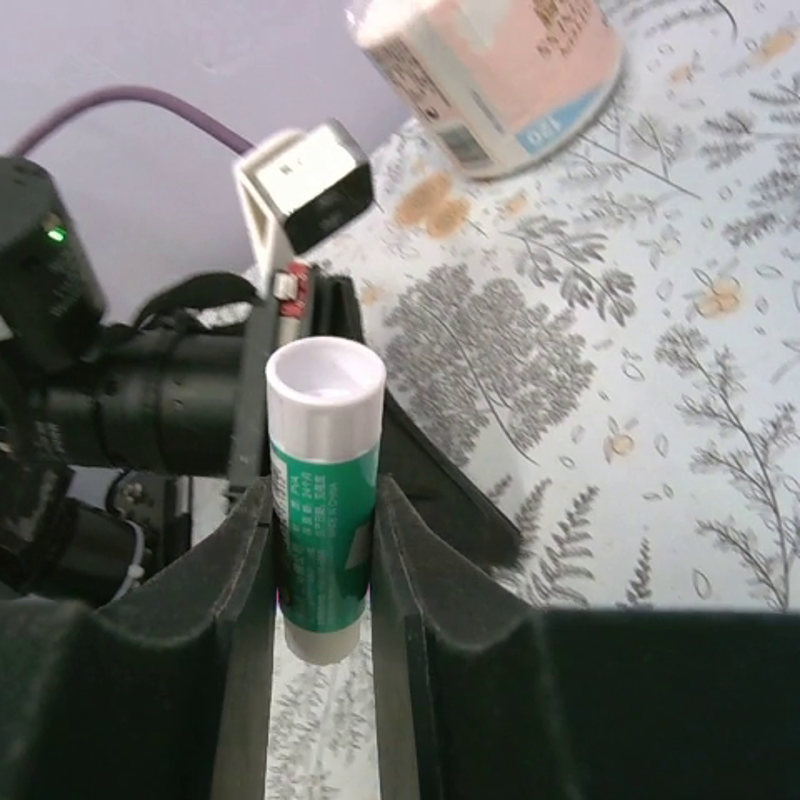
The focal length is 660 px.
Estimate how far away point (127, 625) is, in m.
0.069
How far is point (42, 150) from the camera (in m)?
0.543
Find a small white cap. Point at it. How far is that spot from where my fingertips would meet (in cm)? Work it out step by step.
Where the fingertips would meet: pixel (327, 491), depth ≈ 14.9 cm
Small white cap: pixel (324, 379), depth ≈ 10.5 cm
Forward = object depth - fingertip depth = 10.5 - 14.9 = -4.4 cm
Right of the fingertips ≈ 0.0 cm
Down from the fingertips ≈ -2.4 cm
Distance = √(forward² + right² + down²) = √((-4.4)² + 0.0² + (-2.4)²) = 5.0 cm
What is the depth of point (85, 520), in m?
0.390
